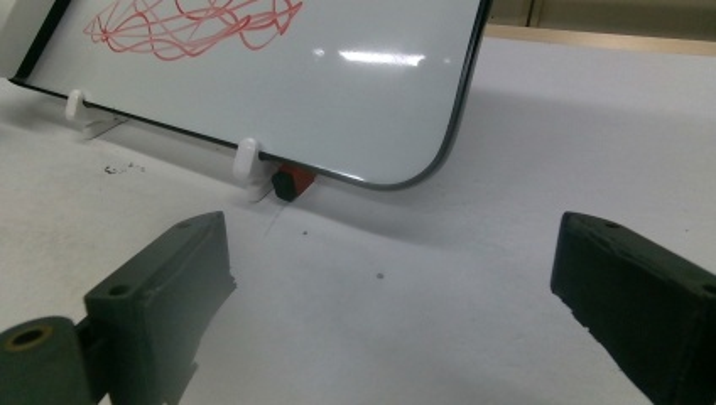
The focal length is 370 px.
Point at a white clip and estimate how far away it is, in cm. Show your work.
Position in the image: (254, 171)
Edge pixels: (236, 152), (269, 190)
Span in the image = sqrt((269 - 236)^2 + (190 - 152)^2) = 50 px
Real span ≈ 2.9 cm
Distance from the camera = focal length * real span / span in the image = 370 * 2.9 / 50 = 21.5 cm
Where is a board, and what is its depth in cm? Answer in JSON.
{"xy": [330, 78], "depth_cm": 17.9}
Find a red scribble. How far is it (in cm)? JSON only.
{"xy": [169, 29], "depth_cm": 22.7}
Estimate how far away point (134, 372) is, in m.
0.059
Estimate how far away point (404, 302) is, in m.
0.157
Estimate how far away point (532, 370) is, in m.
0.133
